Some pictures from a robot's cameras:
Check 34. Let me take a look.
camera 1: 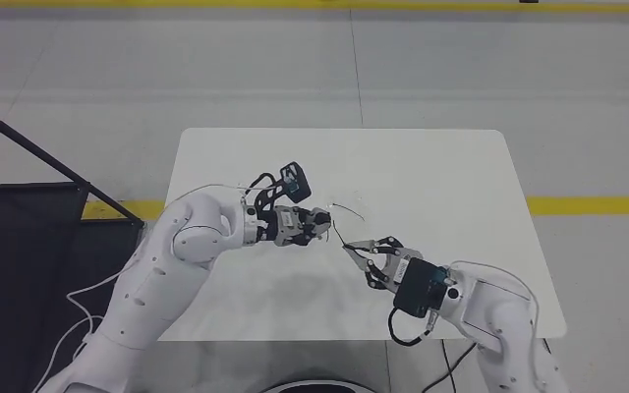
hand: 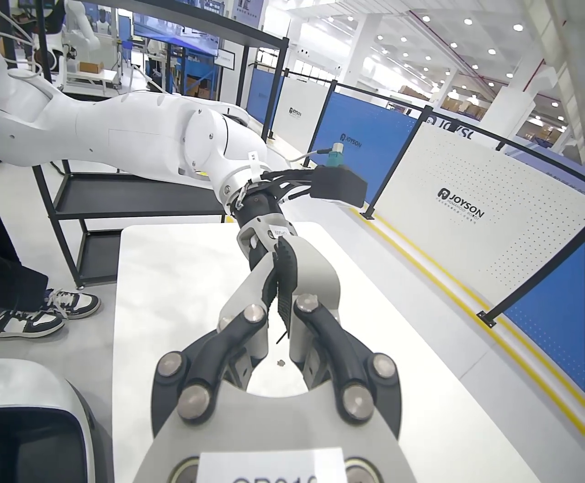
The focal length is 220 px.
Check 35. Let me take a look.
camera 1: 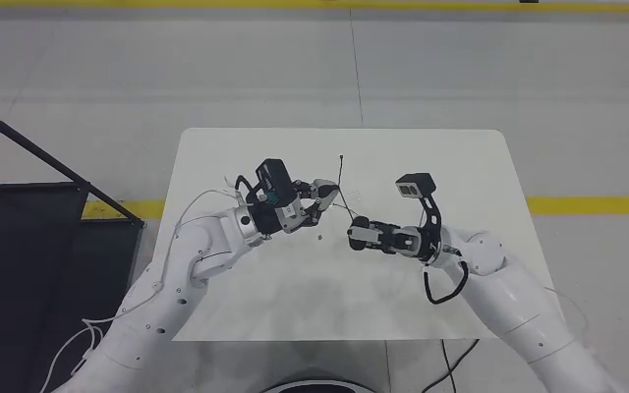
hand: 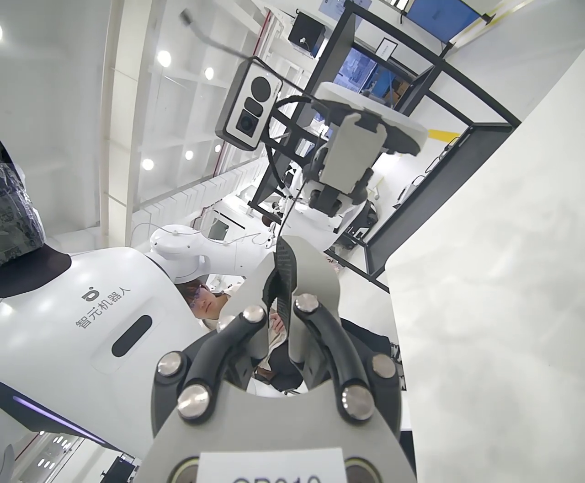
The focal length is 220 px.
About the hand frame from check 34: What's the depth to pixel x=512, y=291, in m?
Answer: Approximately 1.31 m
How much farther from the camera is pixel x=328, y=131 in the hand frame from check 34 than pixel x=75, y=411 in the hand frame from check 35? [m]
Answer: 2.02 m
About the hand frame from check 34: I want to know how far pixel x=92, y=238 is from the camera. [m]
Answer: Approximately 1.00 m
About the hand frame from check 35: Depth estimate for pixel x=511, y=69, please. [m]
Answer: Approximately 1.26 m
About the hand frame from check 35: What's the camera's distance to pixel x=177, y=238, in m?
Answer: Approximately 0.48 m
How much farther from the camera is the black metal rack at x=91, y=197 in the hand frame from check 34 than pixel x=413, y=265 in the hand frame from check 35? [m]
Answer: 0.31 m
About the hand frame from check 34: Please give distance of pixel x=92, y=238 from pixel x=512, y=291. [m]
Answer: Approximately 2.36 m
